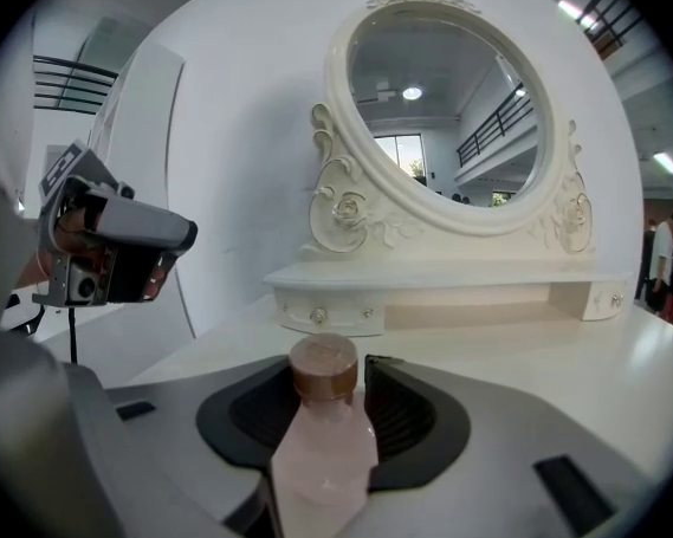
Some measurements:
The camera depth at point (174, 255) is 0.121 metres.
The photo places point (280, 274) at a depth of 0.279 metres.
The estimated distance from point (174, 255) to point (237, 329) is 0.215 metres.
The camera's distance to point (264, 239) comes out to 0.446 metres.
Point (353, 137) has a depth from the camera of 0.283 metres.
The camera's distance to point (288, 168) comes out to 0.386 metres.
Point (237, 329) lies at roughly 0.293 metres from the camera.
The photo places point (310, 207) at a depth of 0.341 metres.
